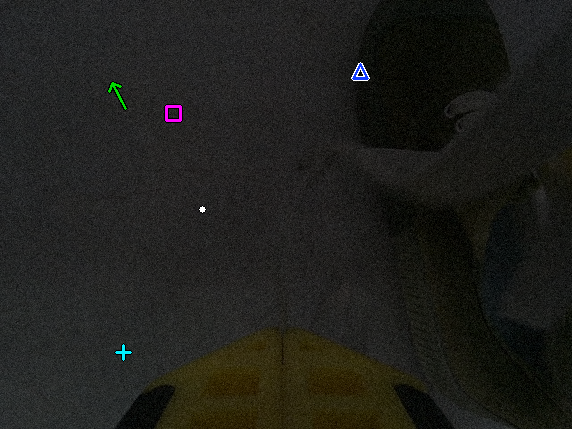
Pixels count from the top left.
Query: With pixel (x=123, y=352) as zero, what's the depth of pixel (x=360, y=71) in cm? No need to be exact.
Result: 4cm
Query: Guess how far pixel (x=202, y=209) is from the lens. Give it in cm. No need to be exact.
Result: 19cm
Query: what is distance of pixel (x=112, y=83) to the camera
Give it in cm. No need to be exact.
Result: 18cm
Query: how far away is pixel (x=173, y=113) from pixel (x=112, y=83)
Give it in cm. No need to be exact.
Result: 3cm
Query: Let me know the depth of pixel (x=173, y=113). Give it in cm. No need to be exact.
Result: 19cm
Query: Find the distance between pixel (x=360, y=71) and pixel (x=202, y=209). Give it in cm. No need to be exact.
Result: 12cm
